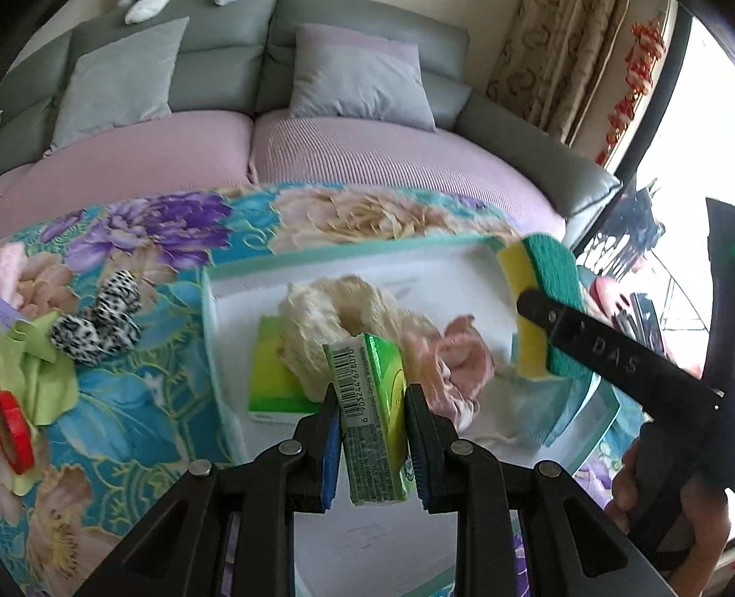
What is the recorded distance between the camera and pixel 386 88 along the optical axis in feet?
2.097

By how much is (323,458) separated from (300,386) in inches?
3.16

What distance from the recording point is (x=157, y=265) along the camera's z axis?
212 mm

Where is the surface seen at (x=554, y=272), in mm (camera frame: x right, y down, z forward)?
(120, -18, 162)

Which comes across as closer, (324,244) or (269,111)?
(324,244)

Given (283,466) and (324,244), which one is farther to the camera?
(324,244)

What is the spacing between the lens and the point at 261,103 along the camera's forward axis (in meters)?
0.713

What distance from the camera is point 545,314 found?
14.2cm

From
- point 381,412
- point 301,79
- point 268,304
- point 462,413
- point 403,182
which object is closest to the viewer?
point 381,412

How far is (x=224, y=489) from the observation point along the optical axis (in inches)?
2.39

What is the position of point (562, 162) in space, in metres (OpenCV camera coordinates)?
(0.586, -0.426, 0.688)

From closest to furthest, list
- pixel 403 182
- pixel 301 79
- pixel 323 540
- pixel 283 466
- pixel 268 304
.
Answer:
1. pixel 283 466
2. pixel 323 540
3. pixel 268 304
4. pixel 403 182
5. pixel 301 79

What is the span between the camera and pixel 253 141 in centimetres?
55.5

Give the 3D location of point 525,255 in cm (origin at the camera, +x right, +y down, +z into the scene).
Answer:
(9.7, -2.8, 16.3)

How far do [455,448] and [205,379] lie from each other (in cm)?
15.6

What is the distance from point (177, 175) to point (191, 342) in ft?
1.001

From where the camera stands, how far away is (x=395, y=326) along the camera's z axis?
161 millimetres

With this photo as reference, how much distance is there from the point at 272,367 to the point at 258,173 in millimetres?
388

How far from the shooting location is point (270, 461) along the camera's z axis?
0.225ft

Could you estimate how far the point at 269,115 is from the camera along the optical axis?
69.6cm

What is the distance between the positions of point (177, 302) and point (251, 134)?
1.971 feet

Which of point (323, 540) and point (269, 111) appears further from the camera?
point (269, 111)

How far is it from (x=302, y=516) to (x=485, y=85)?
1.814m
